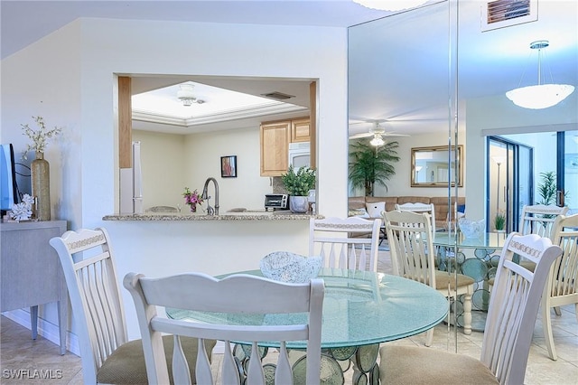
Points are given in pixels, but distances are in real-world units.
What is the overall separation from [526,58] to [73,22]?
11.5ft

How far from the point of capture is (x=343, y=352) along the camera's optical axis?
4.88ft

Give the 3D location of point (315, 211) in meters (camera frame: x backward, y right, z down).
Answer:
(-3.00, 0.20, 0.14)

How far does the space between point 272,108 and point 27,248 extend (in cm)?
331

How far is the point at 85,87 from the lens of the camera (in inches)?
108

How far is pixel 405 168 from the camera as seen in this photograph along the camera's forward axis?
3688 millimetres

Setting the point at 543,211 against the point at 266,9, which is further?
the point at 543,211

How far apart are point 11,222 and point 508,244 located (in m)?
2.95

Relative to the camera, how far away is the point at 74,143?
2.82 metres

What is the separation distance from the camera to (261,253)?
292cm

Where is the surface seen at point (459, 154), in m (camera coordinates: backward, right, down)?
(-3.21, 1.38, -0.31)

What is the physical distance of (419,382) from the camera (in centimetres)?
138

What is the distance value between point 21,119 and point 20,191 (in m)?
0.60

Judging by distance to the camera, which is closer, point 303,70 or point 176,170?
point 303,70

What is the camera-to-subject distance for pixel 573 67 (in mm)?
3209

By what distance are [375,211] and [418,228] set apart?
2.35 ft

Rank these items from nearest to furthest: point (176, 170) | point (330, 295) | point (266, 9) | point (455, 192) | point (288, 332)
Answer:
1. point (288, 332)
2. point (330, 295)
3. point (266, 9)
4. point (455, 192)
5. point (176, 170)

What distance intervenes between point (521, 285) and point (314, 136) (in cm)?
199

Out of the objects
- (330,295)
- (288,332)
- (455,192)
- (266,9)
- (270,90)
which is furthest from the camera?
(270,90)

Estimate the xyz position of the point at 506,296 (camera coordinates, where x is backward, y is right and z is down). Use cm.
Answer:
(-146, 80, 38)

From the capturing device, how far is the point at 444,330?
10.5 ft

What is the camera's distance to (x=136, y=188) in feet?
9.64
